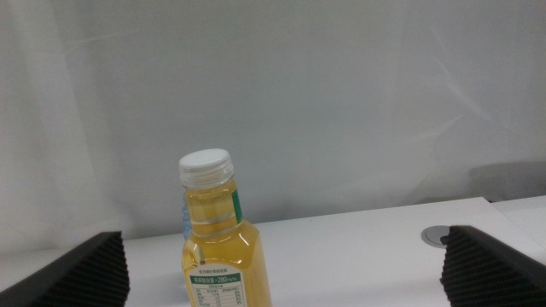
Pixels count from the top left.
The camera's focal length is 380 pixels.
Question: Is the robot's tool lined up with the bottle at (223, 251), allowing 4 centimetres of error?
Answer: no

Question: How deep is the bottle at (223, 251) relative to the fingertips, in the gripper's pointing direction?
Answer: Approx. 14.5 centimetres.

